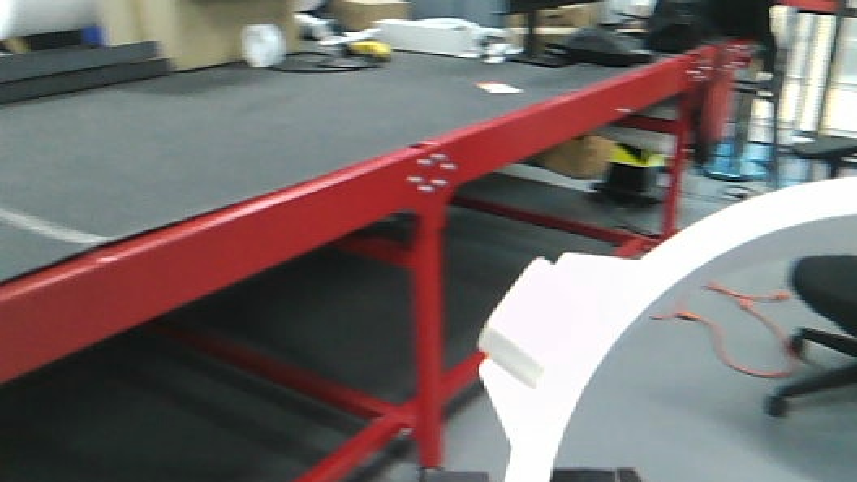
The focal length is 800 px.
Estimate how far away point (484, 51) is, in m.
2.295
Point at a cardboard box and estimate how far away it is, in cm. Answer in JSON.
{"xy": [354, 12], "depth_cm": 256.7}
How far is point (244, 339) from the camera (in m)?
2.328
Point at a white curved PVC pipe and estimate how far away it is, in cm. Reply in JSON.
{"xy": [568, 309], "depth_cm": 14.5}
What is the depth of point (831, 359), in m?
2.296
